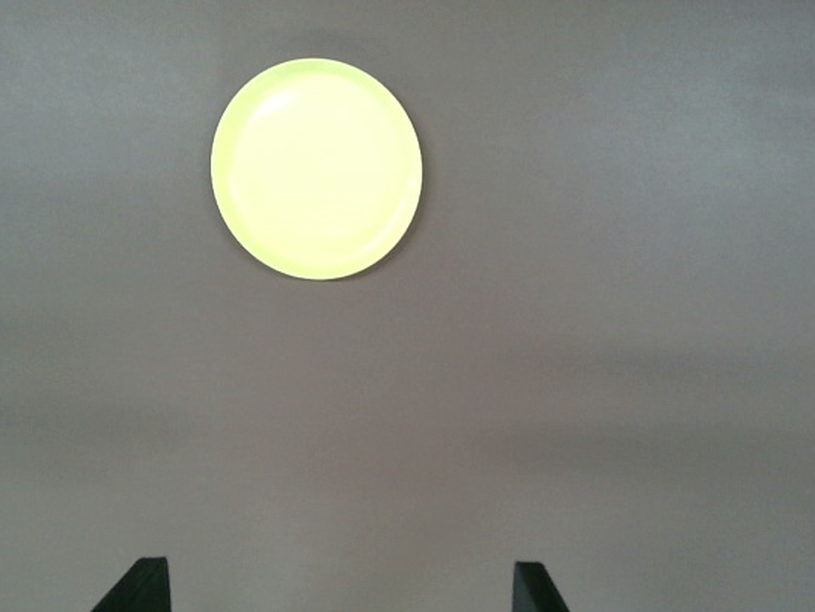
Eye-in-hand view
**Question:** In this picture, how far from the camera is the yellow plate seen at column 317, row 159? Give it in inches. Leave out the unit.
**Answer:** 20.4

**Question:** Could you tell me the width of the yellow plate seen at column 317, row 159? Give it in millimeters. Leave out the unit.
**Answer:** 185

